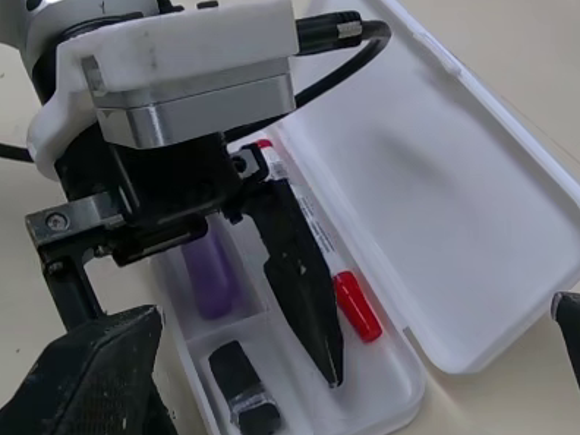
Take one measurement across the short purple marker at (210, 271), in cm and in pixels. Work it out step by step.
True span ≈ 1.9 cm
Edge pixels: (190, 280), (231, 264)
Apparent span = √((231 − 190)² + (280 − 264)²) = 44 px
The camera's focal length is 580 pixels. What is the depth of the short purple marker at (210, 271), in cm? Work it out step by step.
Depth = focal length × true span ÷ apparent span = 580 × 1.9 ÷ 44 = 25.0 cm
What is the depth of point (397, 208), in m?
0.26
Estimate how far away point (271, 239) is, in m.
0.22
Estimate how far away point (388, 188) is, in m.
0.26
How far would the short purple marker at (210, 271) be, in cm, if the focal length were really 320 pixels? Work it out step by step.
Depth = focal length × true span ÷ apparent span = 320 × 1.9 ÷ 44 = 13.8 cm
